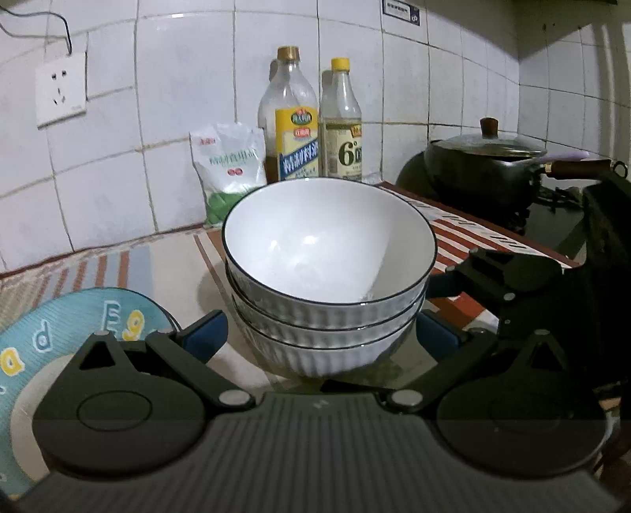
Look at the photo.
sensor-to-white salt bag @ [229, 170] distance - 40.8 cm
closer one (the black lidded pan @ [489, 166], the surface at [390, 47]) - the black lidded pan @ [489, 166]
measured distance the white salt bag @ [229, 170] to the black lidded pan @ [489, 166] - 42.1 cm
